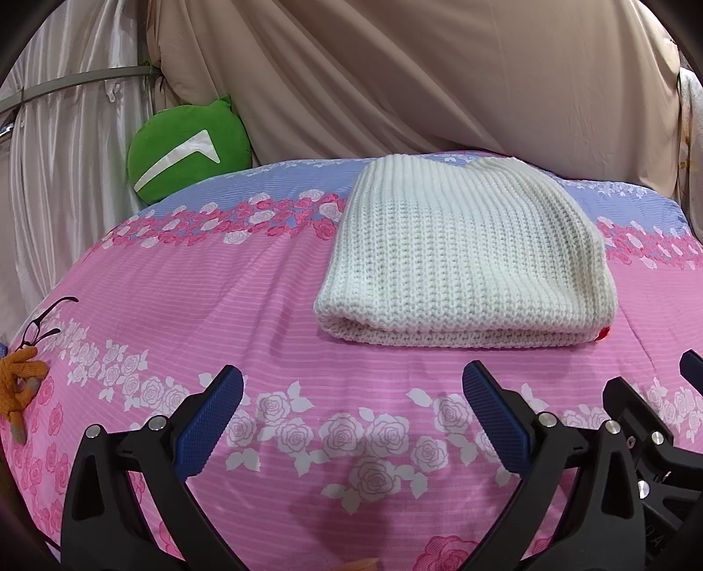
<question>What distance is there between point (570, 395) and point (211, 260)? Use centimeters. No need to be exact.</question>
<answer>about 35 centimeters</answer>
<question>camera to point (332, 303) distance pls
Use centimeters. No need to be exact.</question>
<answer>about 15 centimeters</answer>
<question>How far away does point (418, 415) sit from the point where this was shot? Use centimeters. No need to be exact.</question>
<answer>about 13 centimeters</answer>
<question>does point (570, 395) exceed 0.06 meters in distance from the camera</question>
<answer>yep</answer>
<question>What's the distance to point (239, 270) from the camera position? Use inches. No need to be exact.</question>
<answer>about 10 inches</answer>
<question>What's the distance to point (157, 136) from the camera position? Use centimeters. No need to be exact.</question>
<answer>about 47 centimeters</answer>
